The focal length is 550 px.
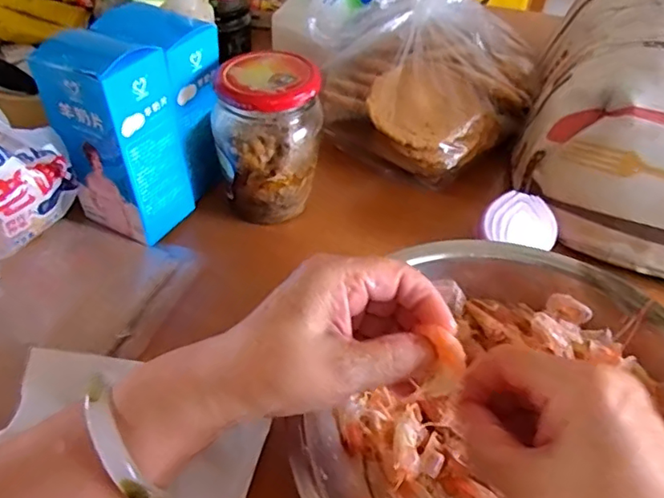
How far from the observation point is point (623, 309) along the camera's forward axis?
38.3 centimetres

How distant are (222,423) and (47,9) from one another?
0.50m

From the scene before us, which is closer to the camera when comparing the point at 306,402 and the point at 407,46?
the point at 306,402

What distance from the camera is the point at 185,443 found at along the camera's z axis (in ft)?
0.87

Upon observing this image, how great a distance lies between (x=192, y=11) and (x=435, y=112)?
22.8 cm

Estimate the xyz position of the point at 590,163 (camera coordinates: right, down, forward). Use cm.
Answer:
(20.8, -6.9, 47.5)

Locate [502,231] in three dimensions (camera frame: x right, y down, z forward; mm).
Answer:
(136, -14, 464)

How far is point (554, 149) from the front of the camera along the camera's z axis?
0.49 m

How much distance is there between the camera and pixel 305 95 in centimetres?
41.8

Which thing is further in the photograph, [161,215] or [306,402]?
[161,215]

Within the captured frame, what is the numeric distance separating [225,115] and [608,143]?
1.013 feet

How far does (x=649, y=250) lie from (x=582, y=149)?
0.320 ft

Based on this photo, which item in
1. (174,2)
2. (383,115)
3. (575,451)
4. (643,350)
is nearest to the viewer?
(575,451)

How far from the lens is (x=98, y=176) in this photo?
0.44 m

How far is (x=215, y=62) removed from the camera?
0.45 m

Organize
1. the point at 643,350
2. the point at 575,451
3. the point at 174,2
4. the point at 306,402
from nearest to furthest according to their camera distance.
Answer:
the point at 575,451
the point at 306,402
the point at 643,350
the point at 174,2

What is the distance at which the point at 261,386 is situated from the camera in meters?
0.25

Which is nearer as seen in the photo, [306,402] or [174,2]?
[306,402]

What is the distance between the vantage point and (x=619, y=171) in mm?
466

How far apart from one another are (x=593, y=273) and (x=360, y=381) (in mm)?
219

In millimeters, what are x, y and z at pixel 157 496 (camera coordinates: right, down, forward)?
(-93, 130, 280)

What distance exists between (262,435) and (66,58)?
29.2 centimetres

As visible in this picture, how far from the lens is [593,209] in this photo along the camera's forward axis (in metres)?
0.48
